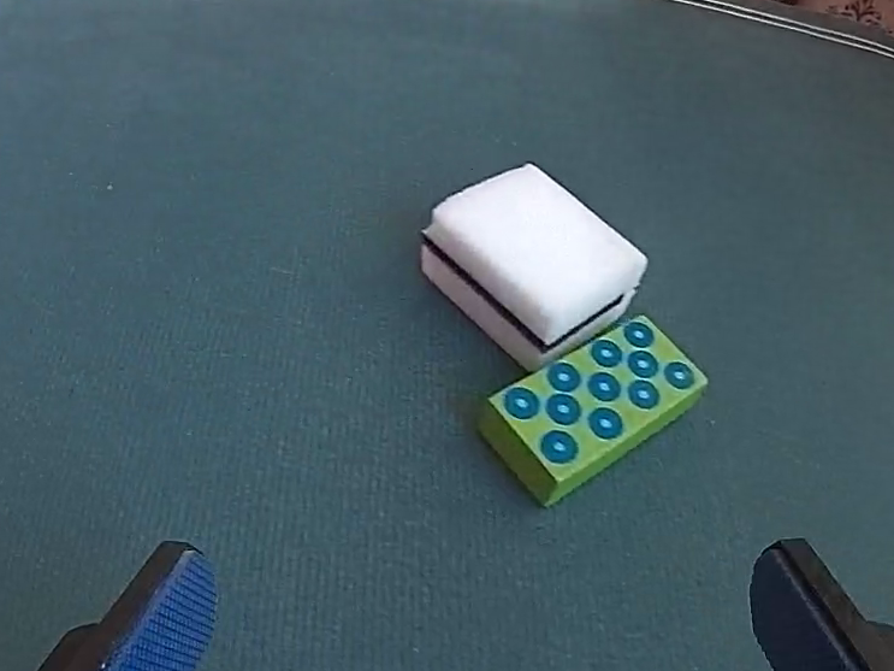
If the camera pans steadily, which direction, left or right, keeps the green block at pixel (592, 424) in view the longest?
(A) right
(B) left
A
Scanning the photo from its left edge to its right, does the centre come before or after the green block at pixel (592, 424)?
(A) after
(B) before
B
